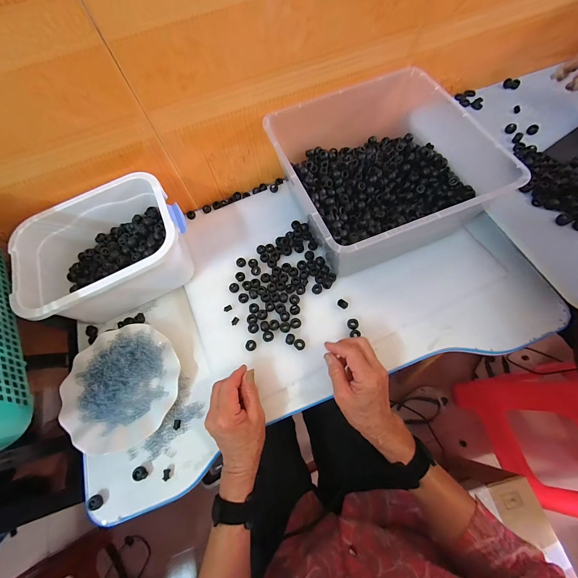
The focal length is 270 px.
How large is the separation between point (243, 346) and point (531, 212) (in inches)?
20.18

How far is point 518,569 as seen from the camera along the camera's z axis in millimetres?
290

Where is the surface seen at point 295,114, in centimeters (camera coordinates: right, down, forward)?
(1.1, -30.4, 47.6)

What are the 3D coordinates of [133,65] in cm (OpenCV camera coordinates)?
(-19.8, -28.5, 34.9)

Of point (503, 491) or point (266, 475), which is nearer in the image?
point (266, 475)

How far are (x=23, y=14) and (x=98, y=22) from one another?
0.224 feet

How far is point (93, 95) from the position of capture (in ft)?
1.191

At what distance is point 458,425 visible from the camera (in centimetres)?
95.1

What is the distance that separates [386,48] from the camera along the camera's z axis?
0.455 meters

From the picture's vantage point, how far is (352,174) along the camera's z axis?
0.505 meters

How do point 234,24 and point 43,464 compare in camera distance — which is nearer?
point 234,24

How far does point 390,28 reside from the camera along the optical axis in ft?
1.411

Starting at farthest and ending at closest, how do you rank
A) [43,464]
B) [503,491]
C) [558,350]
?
[558,350]
[43,464]
[503,491]

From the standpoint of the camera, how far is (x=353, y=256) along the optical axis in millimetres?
469

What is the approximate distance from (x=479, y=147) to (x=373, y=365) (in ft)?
1.231

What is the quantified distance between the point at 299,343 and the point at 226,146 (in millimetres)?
370

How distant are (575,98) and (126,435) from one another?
1.022 meters

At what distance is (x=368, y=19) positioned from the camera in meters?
0.407

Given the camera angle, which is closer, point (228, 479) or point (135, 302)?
point (228, 479)

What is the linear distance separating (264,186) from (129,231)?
0.907 feet

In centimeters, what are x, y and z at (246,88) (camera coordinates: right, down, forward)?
(-6.5, -30.9, 42.2)

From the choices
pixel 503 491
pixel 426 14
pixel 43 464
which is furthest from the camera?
pixel 43 464

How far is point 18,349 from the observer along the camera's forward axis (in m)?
0.366
